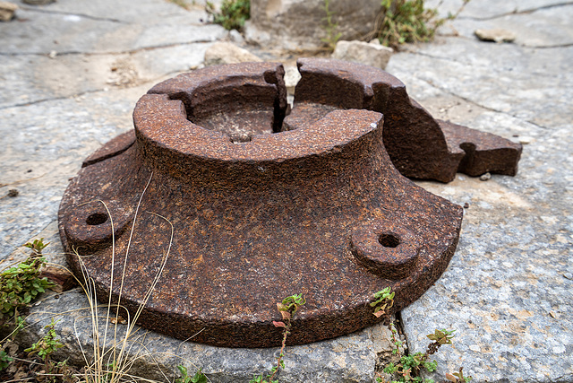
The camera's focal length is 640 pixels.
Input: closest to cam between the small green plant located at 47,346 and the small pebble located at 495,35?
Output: small green plant
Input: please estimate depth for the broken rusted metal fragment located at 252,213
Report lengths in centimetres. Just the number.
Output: 70.6
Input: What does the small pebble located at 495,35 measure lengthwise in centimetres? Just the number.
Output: 10.6
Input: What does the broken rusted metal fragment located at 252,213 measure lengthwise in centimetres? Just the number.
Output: 44.0
